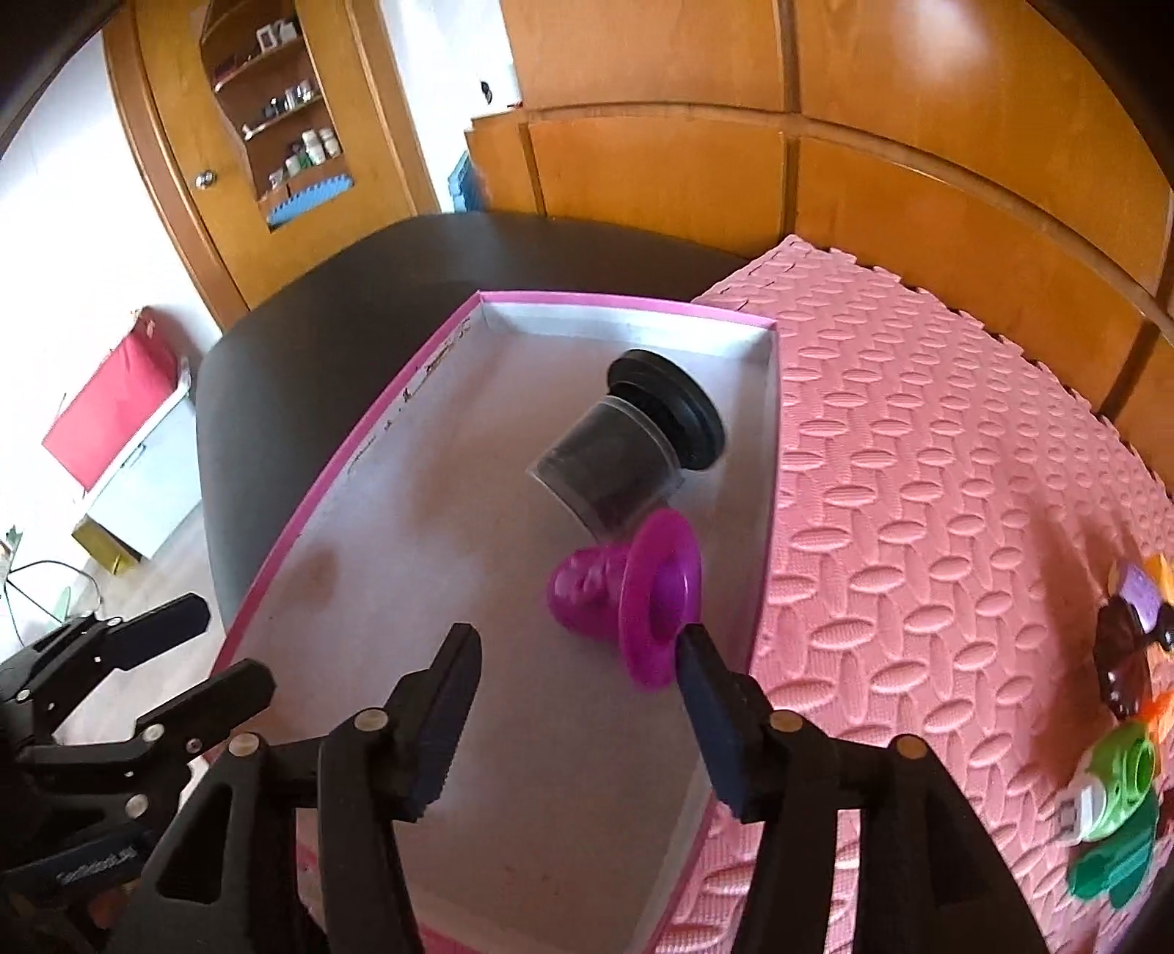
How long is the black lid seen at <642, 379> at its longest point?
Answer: Tip to tip, the black lid seen at <642, 379> measures about 5.1 centimetres.
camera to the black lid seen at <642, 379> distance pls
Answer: Looking through the camera, the black lid seen at <642, 379> is about 15.9 centimetres away.
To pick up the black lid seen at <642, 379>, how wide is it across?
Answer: To grasp the black lid seen at <642, 379>, the gripper must open about 2.1 centimetres.
